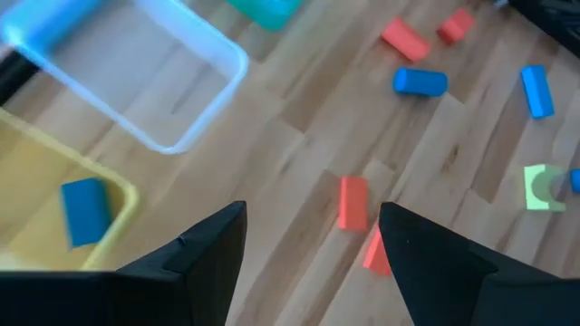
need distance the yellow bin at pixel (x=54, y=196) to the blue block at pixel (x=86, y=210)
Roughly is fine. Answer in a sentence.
That's roughly 2 inches.
